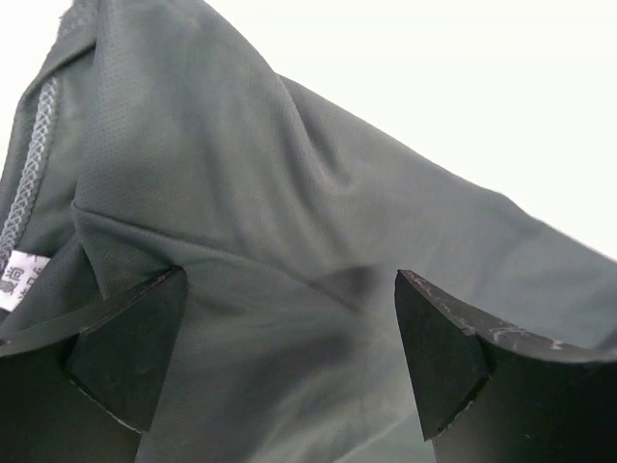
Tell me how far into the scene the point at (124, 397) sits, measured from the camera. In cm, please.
I'd estimate 10.1 cm.
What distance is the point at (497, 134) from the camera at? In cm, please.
Roughly 20.3 cm from the viewpoint.
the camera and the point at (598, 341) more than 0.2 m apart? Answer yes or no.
Yes.
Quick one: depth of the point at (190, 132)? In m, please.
Somewhere near 0.132 m.
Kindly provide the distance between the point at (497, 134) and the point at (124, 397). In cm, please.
Around 20.9 cm.
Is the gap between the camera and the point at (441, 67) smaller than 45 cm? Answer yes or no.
Yes.
